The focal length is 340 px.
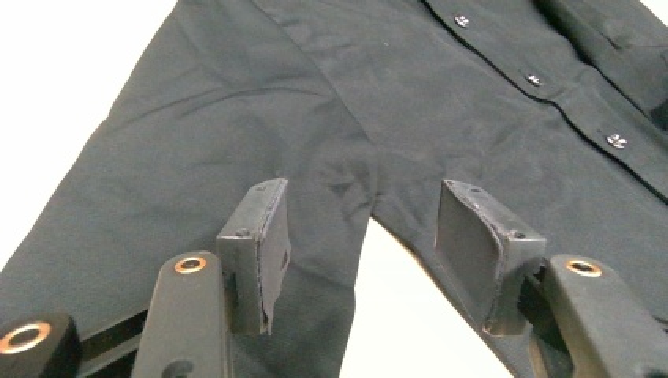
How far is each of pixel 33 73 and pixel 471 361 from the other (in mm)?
239

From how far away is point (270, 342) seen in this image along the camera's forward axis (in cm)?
11.9

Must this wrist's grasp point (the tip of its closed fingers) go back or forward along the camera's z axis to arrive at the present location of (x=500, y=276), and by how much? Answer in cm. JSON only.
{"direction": "back", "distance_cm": 4.0}

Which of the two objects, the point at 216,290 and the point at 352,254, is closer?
the point at 216,290

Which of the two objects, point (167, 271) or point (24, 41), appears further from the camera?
point (24, 41)

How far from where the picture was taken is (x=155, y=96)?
0.556ft

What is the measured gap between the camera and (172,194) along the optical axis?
5.45 inches

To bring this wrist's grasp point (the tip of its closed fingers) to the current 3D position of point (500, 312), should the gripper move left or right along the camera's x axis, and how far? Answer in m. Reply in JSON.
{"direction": "right", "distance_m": 0.027}

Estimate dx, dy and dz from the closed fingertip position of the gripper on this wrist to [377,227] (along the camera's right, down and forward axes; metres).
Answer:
(0.010, 0.010, 0.045)

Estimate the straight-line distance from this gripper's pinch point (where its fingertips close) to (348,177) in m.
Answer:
0.043

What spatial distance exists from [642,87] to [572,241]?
0.167 metres

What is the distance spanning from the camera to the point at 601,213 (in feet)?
0.614

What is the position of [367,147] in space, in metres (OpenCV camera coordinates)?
(0.016, -0.020, 0.163)

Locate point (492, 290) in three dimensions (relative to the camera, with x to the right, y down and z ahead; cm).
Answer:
(3.5, 2.3, 7.6)

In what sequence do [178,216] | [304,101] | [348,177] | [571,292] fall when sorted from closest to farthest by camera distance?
1. [571,292]
2. [178,216]
3. [348,177]
4. [304,101]

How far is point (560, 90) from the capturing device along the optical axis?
23.7 cm

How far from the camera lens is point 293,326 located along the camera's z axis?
0.124 meters

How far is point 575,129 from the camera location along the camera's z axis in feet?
0.718

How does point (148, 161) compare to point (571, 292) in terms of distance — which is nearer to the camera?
point (571, 292)

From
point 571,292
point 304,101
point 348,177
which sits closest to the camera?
point 571,292

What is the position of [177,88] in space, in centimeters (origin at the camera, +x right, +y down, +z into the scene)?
(-8.0, -5.1, 17.3)

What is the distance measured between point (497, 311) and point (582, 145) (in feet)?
0.622

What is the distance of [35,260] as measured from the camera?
0.397 feet

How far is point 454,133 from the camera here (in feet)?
0.647

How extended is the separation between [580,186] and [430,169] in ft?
0.305

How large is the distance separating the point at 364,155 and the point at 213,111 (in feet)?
0.251

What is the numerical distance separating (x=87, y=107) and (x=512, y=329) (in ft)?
0.630
